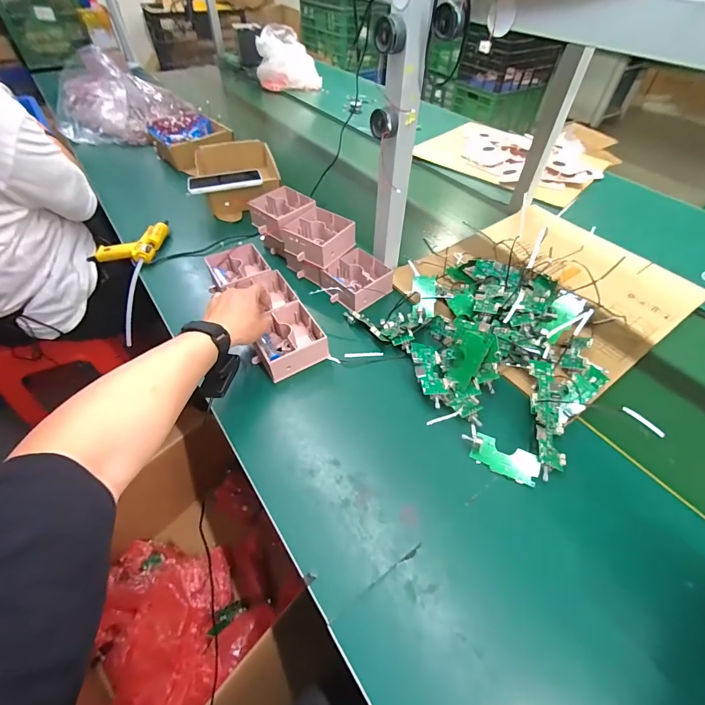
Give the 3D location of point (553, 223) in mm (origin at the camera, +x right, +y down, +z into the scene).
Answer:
(421, -270, 755)

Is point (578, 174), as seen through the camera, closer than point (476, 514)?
No

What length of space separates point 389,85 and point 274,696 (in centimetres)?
99.5

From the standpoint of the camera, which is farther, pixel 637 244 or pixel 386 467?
pixel 637 244

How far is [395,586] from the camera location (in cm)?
40.5

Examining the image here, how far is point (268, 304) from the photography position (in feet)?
1.998

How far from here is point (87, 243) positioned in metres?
0.912

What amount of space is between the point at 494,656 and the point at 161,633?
2.801 ft

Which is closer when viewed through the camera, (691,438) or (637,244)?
(691,438)

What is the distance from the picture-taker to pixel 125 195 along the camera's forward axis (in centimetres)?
119.1

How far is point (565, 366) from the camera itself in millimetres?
579

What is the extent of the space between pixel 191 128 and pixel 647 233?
1444 millimetres

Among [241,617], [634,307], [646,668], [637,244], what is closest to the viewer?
[646,668]

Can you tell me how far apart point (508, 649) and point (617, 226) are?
4.400 feet

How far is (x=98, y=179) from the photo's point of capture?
1.160 metres

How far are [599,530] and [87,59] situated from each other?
180.5 centimetres

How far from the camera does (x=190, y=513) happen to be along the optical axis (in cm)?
115.2

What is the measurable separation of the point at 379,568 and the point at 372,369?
28.8cm

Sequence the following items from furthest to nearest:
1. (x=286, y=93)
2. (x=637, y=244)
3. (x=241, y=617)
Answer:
1. (x=286, y=93)
2. (x=637, y=244)
3. (x=241, y=617)

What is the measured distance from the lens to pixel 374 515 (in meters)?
0.453

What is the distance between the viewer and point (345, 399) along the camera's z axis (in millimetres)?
582

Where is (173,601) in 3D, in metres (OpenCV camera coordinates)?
(-0.439, 0.611, 0.885)

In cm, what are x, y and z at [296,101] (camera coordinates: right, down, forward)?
(-24.3, -108.8, 156.2)
